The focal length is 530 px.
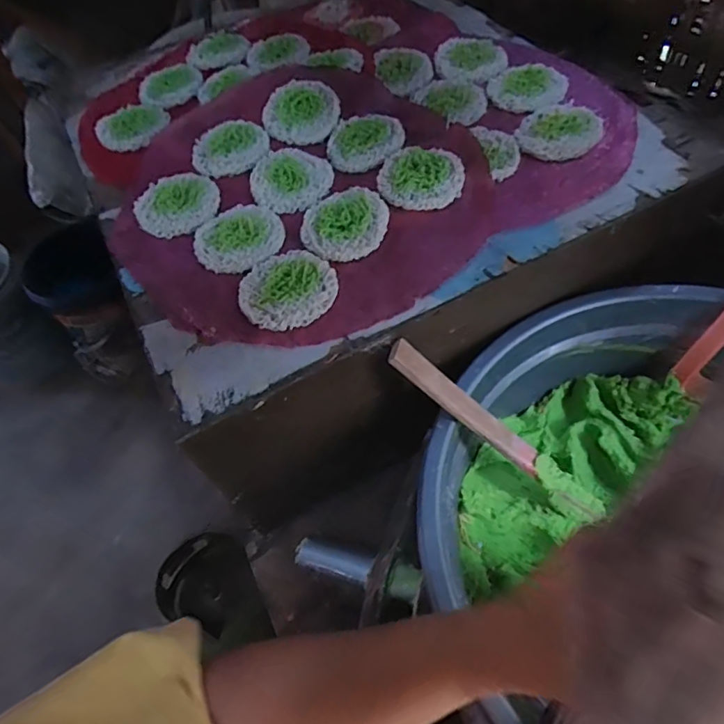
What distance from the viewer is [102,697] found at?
24.2 centimetres

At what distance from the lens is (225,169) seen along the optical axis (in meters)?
0.52

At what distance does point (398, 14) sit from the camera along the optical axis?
2.184ft

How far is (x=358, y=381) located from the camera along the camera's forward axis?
0.42 metres

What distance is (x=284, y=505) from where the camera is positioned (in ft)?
1.78

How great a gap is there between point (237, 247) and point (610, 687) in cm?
40.5

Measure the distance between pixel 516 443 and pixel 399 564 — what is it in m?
0.16

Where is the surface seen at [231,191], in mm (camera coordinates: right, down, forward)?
(-123, -160, 503)

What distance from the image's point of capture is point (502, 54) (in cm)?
59.2

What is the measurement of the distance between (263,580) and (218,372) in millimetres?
255

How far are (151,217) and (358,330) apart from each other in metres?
0.23

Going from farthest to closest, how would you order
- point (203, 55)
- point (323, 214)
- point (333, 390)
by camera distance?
point (203, 55) → point (323, 214) → point (333, 390)

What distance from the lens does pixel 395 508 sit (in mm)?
519

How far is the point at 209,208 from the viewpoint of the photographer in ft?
1.62

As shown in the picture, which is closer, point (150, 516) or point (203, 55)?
point (203, 55)

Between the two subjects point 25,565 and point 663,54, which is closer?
point 663,54

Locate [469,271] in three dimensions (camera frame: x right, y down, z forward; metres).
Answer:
(0.087, -0.073, 0.430)

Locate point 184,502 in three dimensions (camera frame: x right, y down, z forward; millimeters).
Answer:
(-460, 365, 1379)

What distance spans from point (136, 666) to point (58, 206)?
4.926 feet

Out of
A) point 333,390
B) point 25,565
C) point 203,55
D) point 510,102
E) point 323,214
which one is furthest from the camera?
point 25,565

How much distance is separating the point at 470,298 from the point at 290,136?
0.26m

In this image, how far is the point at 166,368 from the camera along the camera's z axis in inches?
15.97

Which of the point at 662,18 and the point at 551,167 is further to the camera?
the point at 662,18
